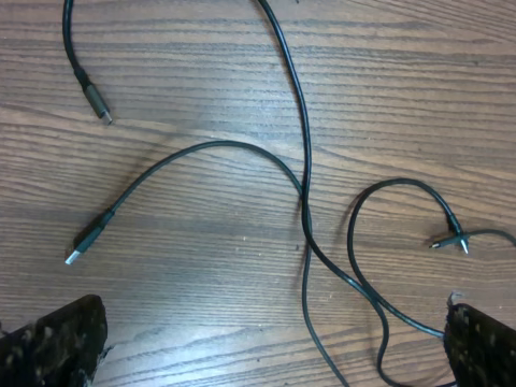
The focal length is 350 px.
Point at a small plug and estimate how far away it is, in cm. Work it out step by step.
Location: (89, 234)
Edges: (67, 257), (113, 211)
Span in pixels = sqrt((113 - 67)^2 + (257 - 211)^2) = 65 px
Real span: about 5.1 cm
Depth = focal length * real span / span in pixels = 350 * 5.1 / 65 = 27.5 cm
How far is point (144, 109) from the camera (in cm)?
26.2
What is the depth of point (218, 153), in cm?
27.9
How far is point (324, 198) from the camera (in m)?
0.305
